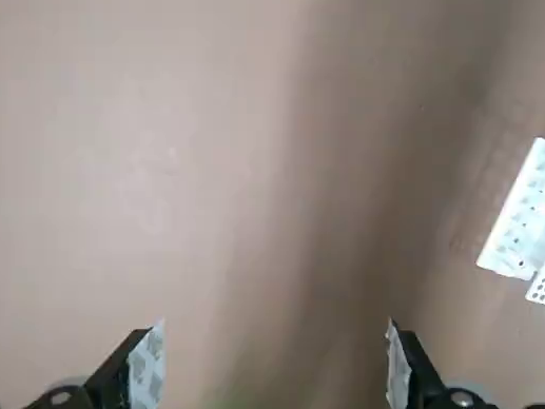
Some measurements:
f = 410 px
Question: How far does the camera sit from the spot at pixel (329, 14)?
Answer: Close to 0.525 m.

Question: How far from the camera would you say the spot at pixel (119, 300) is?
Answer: That's 0.635 m.

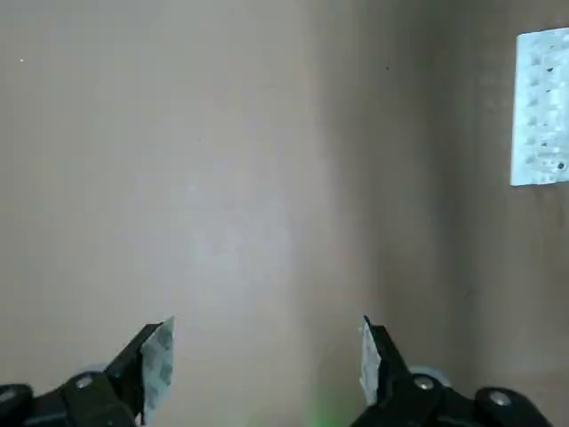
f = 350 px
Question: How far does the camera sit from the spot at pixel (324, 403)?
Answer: Close to 0.644 m.

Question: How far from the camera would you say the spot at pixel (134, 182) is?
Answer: That's 0.549 m.

